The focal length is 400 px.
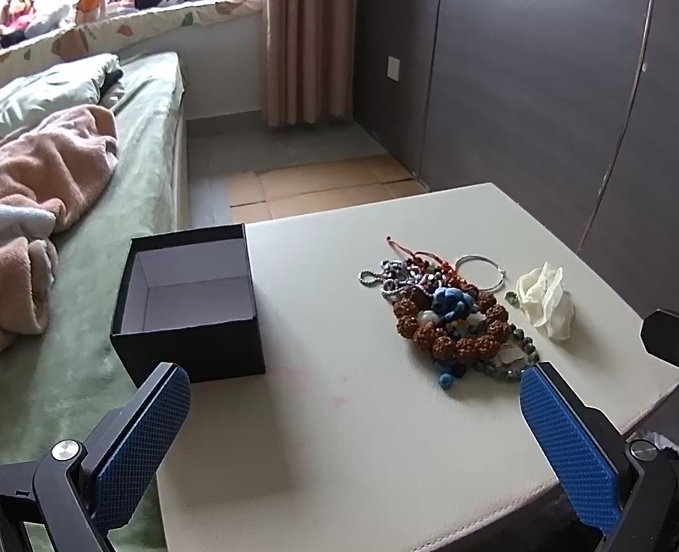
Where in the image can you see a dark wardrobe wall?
(671, 58)

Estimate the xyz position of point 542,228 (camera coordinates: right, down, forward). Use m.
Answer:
(0.245, -0.055, 0.433)

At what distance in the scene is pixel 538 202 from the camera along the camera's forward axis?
869mm

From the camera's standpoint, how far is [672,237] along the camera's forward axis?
529 millimetres

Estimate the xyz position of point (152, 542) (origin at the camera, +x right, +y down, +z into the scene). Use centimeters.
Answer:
(-11.7, 16.8, 18.6)

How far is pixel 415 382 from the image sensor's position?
0.942ft

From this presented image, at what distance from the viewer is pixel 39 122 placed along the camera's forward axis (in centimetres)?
61.0

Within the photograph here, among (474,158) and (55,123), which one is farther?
(474,158)

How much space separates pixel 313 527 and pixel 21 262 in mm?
328

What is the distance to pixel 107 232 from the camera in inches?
16.50

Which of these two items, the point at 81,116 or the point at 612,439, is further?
the point at 81,116

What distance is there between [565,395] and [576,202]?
83.1 centimetres

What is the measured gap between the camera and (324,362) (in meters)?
0.301

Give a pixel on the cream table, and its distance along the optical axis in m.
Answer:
(349, 446), 0.247 m

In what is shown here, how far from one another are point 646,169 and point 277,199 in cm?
110.2

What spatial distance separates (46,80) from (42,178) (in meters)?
0.568

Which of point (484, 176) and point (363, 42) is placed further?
point (363, 42)

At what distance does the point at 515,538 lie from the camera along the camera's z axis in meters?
0.531

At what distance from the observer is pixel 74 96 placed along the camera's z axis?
658 millimetres
